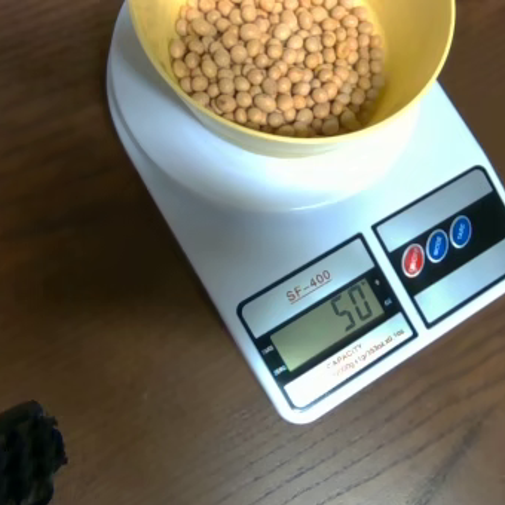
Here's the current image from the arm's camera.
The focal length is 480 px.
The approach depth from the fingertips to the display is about 12 cm.
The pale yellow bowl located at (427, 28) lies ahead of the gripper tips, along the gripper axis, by 14 cm.
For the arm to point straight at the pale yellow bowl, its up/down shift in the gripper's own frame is 7 cm up.
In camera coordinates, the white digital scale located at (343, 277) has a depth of 22 cm.
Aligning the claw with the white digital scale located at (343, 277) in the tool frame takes 2 cm right and 3 cm down.
